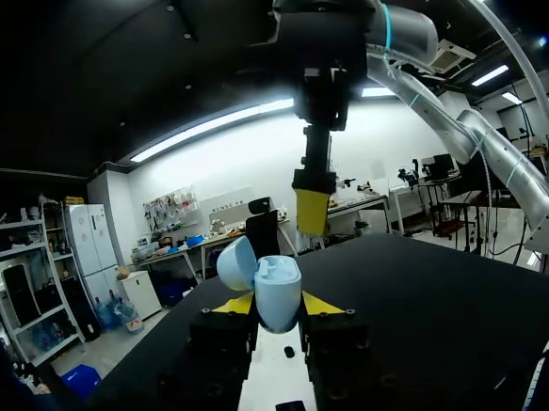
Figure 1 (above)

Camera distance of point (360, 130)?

The scene depth at point (360, 130) is 3.09 m.

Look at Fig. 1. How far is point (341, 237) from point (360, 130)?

Point (341, 237) and point (360, 130) are 1.91 m apart.

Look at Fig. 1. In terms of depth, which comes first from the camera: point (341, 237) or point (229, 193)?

Depth-wise, of point (341, 237) and point (229, 193), the nearer is point (341, 237).

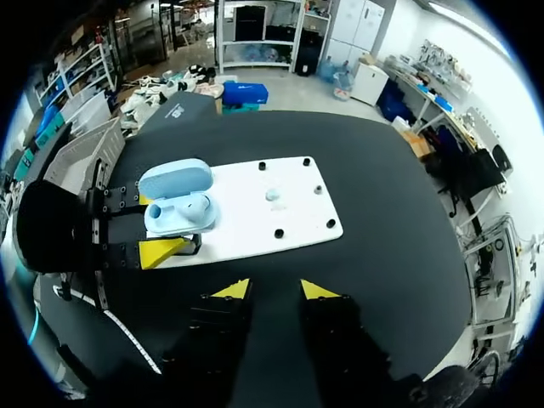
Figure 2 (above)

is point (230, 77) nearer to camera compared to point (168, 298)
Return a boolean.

False

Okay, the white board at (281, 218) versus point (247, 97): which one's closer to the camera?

Comparing the white board at (281, 218) with point (247, 97), the nearer to the camera is the white board at (281, 218).

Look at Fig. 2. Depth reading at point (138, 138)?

The depth of point (138, 138) is 0.33 m.

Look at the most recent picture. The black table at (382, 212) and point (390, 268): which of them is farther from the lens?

Comparing the black table at (382, 212) with point (390, 268), the object at greater depth is the black table at (382, 212).

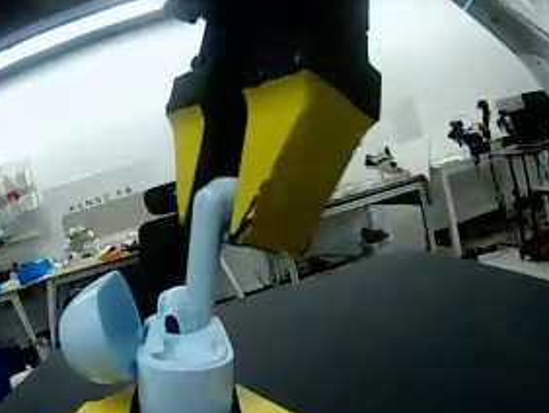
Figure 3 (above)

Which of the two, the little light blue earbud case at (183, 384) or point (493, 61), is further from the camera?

In this photo, of the little light blue earbud case at (183, 384) and point (493, 61), the more distant one is point (493, 61).

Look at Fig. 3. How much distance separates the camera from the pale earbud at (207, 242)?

The pale earbud at (207, 242) sits 0.09 m from the camera.

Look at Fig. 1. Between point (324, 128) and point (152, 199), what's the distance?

The Euclidean distance from point (324, 128) to point (152, 199) measures 3.88 m.

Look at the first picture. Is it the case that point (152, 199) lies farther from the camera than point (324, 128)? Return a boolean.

True

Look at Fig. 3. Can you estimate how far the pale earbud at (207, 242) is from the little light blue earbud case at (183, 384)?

The pale earbud at (207, 242) lies at a distance from the little light blue earbud case at (183, 384) of about 0.03 m.

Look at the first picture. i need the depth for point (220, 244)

The range from the camera to point (220, 244) is 2.80 m.

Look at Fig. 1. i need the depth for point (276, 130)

The distance between the camera and point (276, 130) comes out to 3.24 m.

